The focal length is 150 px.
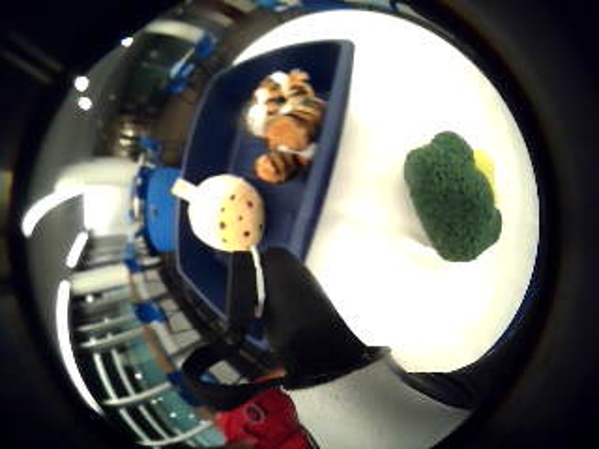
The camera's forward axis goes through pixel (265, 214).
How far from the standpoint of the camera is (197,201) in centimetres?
19.8
